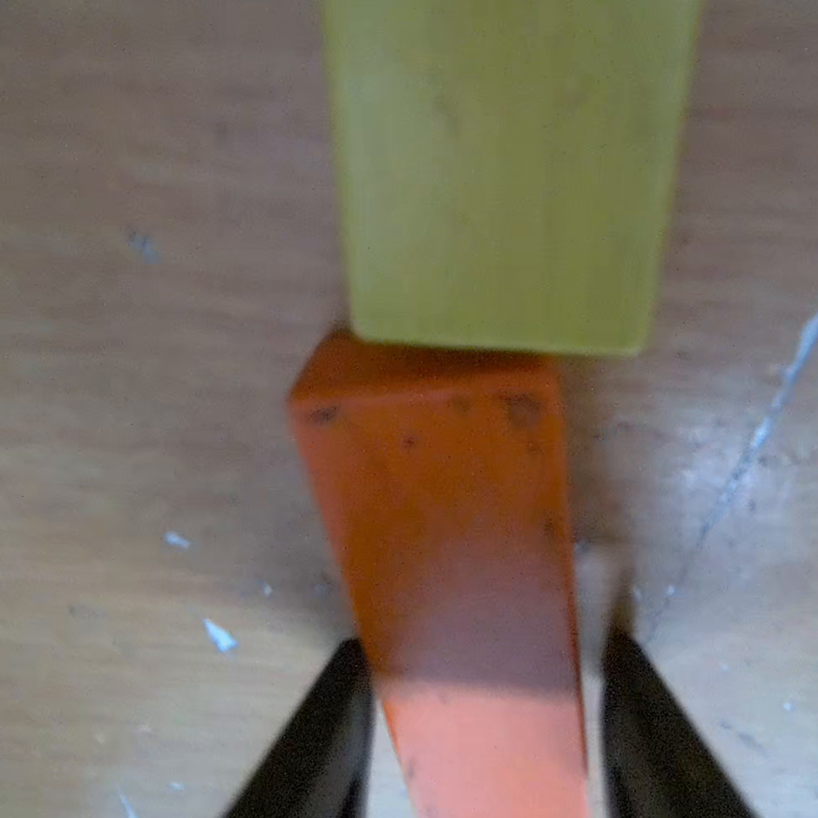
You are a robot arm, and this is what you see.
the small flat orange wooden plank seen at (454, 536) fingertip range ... 1.7 inches.
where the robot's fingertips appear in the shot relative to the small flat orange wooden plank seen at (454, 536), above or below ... Below.
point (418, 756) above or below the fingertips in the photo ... Below.
